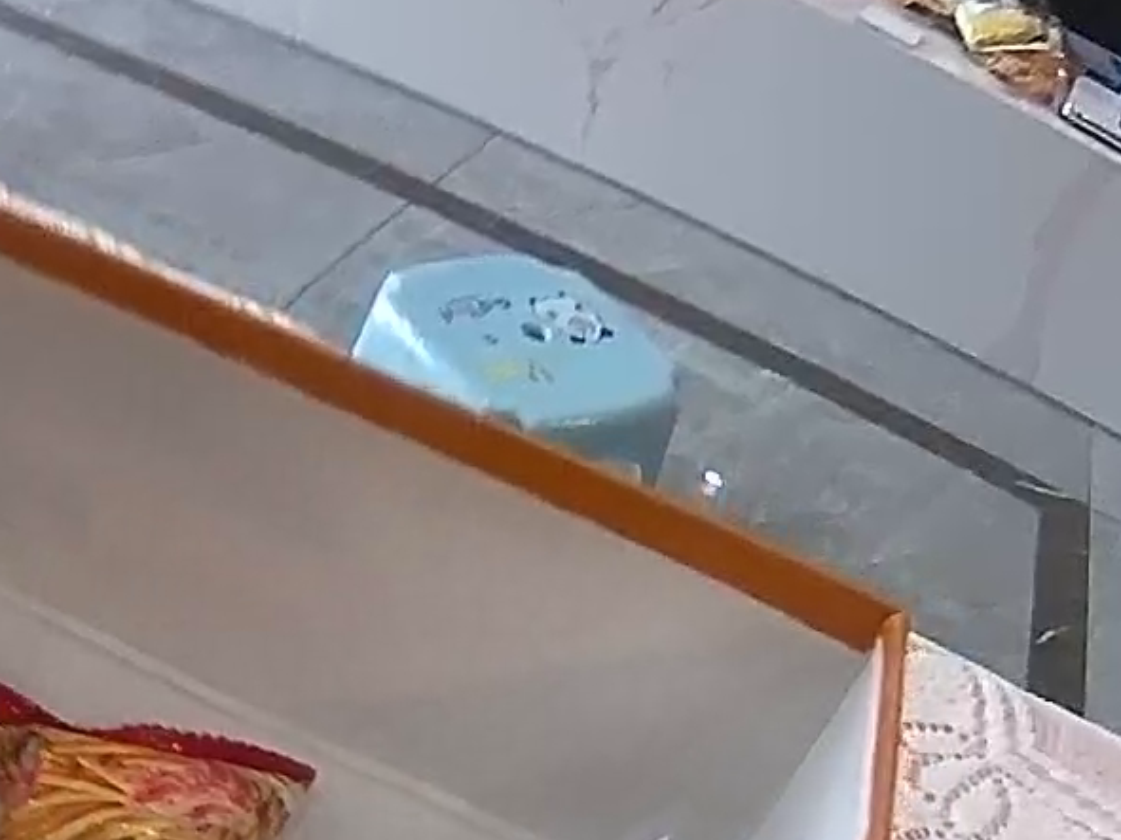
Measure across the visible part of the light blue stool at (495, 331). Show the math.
Physical size: about 24.3 cm
Edges: (381, 283), (677, 407)
Size in the image = sqrt((677 - 381)^2 + (407 - 283)^2) = 321 px
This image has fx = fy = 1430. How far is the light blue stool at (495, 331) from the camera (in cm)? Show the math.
Distance from the camera = focal length * physical size / size in the image = 1430 * 24.3 / 321 = 108.3 cm
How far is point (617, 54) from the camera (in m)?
1.555
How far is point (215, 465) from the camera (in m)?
0.311
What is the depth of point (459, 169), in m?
1.544
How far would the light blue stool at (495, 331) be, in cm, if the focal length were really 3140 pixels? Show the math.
Distance from the camera = focal length * physical size / size in the image = 3140 * 24.3 / 321 = 237.7 cm
